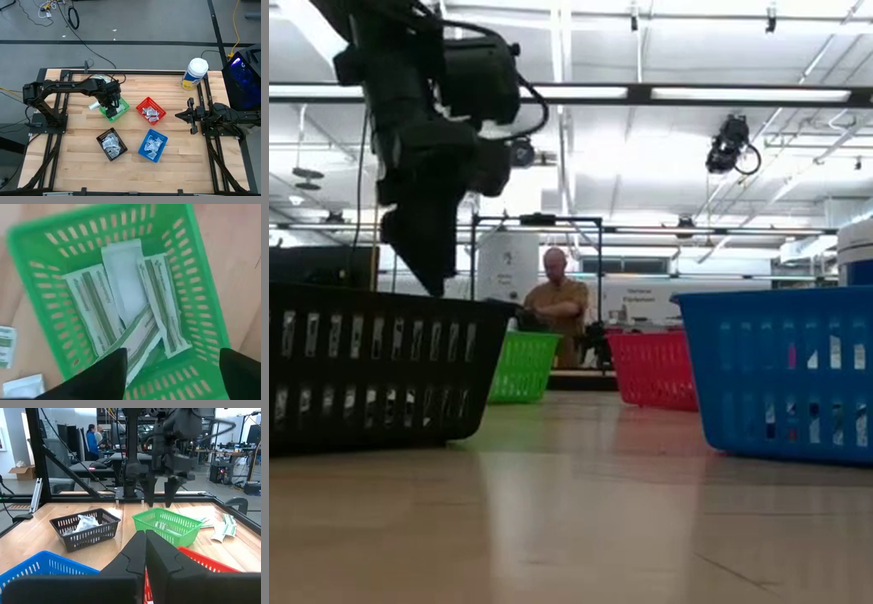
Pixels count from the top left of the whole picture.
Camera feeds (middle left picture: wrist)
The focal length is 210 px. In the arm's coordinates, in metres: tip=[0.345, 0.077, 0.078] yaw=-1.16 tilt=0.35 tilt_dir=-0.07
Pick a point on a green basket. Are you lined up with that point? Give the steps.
Green basket: at (197, 288)
Spot straight below the gripper: (154, 340)
Error right in the image ~ 0.027 m
Error up in the image ~ 0.043 m
Image right, in the arm's axes = (cos(yaw), sin(yaw)) = (cos(-1.16), sin(-1.16)) = (0.399, -0.917)
Image up, in the arm's axes = (-sin(yaw), cos(yaw)) = (0.917, 0.399)
Move = error right * image right + error up * image up = 0.027 * (0.399, -0.917) + 0.043 * (0.917, 0.399) = (0.050, -0.008) m
Target = tip + move = (0.345, 0.077) + (0.050, -0.008) = (0.395, 0.069) m
Length of the move = sqrt(0.050**2 + (-0.008)**2) = 0.051 m
Lined up (within 0.02 m)? 0.051 >= 0.02, so no
